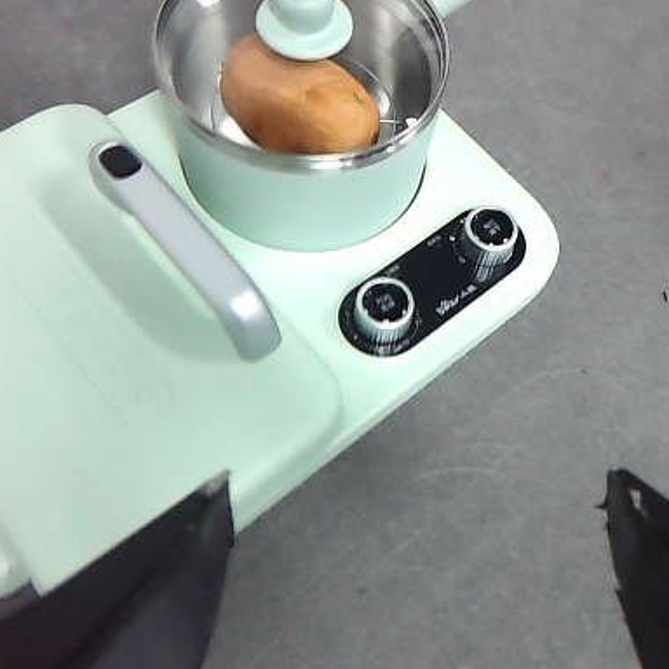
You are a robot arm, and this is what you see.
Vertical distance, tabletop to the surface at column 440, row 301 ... 58 mm
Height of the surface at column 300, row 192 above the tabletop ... 121 mm
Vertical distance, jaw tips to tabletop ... 347 mm
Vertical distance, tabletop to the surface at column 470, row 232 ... 75 mm
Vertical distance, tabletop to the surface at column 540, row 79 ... 0 mm
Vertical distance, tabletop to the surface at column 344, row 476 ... 0 mm
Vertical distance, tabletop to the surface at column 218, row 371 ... 91 mm
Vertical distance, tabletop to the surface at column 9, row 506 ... 87 mm
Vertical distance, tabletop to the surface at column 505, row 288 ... 57 mm
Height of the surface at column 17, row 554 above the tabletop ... 83 mm
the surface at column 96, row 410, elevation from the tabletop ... 90 mm
